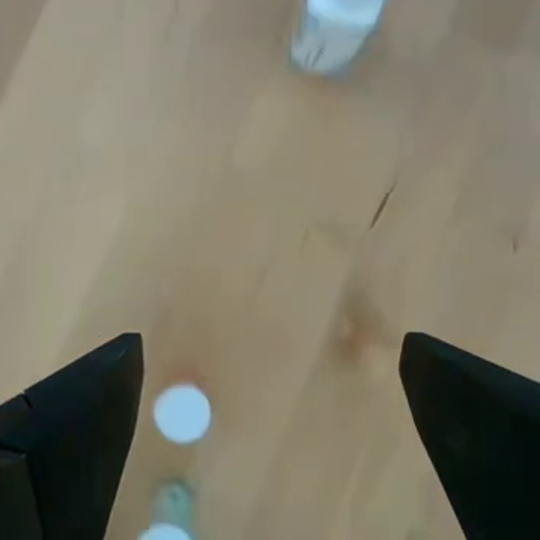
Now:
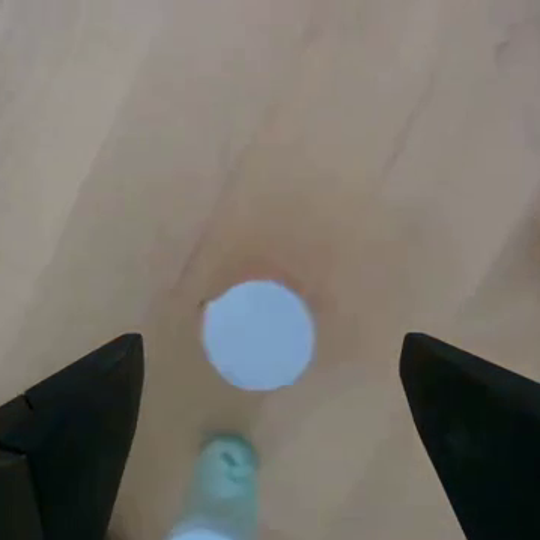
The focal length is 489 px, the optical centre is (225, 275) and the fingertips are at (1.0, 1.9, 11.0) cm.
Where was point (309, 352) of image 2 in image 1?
[210, 422]
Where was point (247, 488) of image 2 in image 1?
[187, 512]
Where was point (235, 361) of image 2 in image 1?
[170, 427]
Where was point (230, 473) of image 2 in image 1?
[176, 504]
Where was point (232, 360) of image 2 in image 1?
[169, 427]
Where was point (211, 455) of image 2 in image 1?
[162, 495]
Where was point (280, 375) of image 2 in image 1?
[195, 432]
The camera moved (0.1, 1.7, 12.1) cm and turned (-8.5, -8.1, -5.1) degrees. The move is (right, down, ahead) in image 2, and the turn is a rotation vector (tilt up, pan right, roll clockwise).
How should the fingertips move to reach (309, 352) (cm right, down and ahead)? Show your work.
Match in image 1: (210, 422)
Lens distortion: small
Corrected for the turn = (210, 422) rotated by (8.5, 8.1, 5.1) degrees = (269, 347)
Parallax in x = 269 − 309 = -40 px
Pixels from centre = 269 − 225 = 44 px
Depth = (focal length × move right − pixels from centre × move ahead) ÷ parallax = (489 × 0.1 − 44 × 12.1) ÷ (-40) = (48.9 − 532.4) ÷ (-40) = -483.5 ÷ (-40) = 12.1 cm
Right of the camera = (x − centre x) × depth ÷ focal length = (309 − 225) × 12.1 ÷ 489 = 2.1 cm
Down from the camera = (y − centre y) × depth ÷ focal length = (352 − 275) × 12.1 ÷ 489 = 1.9 cm
From the fingertips = (right, down, depth) − fingertips = (2.1, 1.9, 12.1) − (1.0, 1.9, 11.0) = (1.1, 0.0, 1.1) cm
Between the fingers? maybe
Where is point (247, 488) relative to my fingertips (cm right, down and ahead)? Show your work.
Match in image 1: (187, 512)
Lens distortion: small
Corrected for the turn = (187, 512) rotated by (8.5, 8.1, 5.1) degrees = (240, 426)
Parallax in y = 426 − 488 = -62 px
Pixels from centre = 426 − 275 = 151 px
Depth = (focal length × move down − pixels from centre × move ahead) ÷ parallax = (489 × 1.7 − 151 × 12.1) ÷ (-62) = (831.3 − 1827.1) ÷ (-62) = -995.8 ÷ (-62) = 16.1 cm
Right of the camera = (x − centre x) × depth ÷ focal length = (247 − 225) × 16.1 ÷ 489 = 0.7 cm
Down from the camera = (y − centre y) × depth ÷ focal length = (488 − 275) × 16.1 ÷ 489 = 7.0 cm
From the fingertips = (right, down, depth) − fingertips = (0.7, 7.0, 16.1) − (1.0, 1.9, 11.0) = (-0.3, 5.1, 5.1) cm
Between the fingers? no
